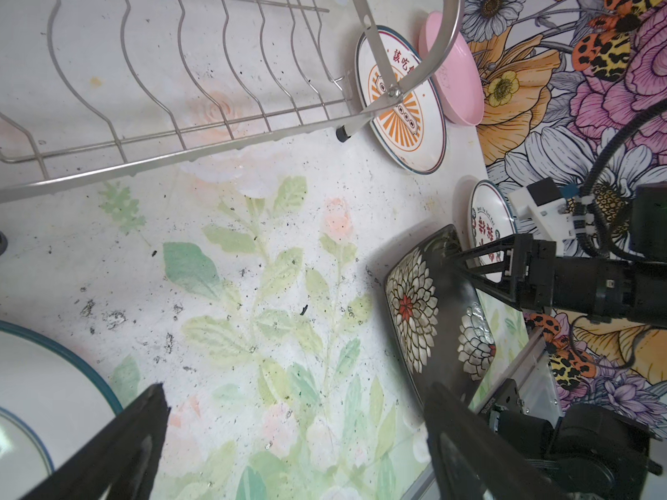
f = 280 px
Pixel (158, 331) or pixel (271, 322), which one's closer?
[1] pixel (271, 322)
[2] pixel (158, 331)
[2]

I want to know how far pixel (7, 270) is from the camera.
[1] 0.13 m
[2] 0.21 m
[1]

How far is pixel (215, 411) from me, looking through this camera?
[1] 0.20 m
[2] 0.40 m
[1]

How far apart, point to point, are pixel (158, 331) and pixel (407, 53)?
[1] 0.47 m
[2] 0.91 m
[1]

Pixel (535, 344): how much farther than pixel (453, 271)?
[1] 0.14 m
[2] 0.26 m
[2]

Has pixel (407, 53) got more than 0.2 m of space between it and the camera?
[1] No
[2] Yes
[2]

